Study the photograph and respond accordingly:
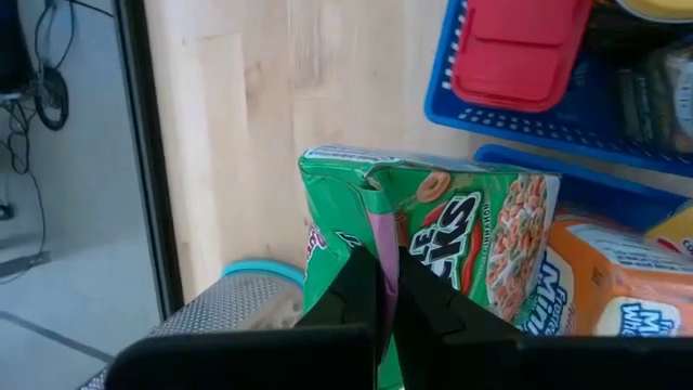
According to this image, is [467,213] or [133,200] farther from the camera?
[133,200]

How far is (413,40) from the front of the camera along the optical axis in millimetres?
238

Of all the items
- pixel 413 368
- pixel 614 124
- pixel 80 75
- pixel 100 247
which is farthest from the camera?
pixel 100 247

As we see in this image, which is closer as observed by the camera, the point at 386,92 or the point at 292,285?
the point at 386,92

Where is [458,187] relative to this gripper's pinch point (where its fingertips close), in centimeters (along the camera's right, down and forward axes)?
(2.5, -2.2, 0.2)

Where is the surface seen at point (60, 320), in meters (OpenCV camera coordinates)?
(-1.876, 0.787, 2.247)

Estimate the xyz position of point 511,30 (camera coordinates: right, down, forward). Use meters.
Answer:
(0.067, -0.070, 0.144)

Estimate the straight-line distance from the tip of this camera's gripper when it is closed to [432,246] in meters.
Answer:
0.017

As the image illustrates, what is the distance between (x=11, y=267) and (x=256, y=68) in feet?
8.961

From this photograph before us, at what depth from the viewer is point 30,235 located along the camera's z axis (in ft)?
7.015

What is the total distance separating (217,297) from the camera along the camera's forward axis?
0.281 metres

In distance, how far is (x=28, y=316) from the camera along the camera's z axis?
2383mm

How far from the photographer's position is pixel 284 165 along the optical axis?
0.992 ft

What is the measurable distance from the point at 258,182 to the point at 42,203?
238.3cm

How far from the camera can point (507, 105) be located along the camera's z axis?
0.520 feet

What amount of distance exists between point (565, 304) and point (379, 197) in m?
0.105

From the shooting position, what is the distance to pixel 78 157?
1770 millimetres

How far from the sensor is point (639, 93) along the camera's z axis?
0.155 meters

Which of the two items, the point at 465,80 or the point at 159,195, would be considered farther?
the point at 159,195

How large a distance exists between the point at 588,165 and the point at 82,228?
234.9 centimetres

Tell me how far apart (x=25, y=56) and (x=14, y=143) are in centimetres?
52.7

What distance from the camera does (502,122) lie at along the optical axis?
185mm

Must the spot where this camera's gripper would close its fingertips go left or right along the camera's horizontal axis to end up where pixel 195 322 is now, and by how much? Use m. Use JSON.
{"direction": "left", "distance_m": 0.121}

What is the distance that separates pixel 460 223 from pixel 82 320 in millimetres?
2743

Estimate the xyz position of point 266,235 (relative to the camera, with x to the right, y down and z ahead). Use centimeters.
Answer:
(-7.7, 3.5, 32.8)

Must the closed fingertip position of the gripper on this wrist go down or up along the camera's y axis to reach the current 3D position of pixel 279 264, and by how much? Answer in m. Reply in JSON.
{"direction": "down", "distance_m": 0.042}

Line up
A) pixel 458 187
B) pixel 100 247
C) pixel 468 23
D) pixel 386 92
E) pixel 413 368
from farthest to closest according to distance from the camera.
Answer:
pixel 100 247 → pixel 386 92 → pixel 468 23 → pixel 458 187 → pixel 413 368
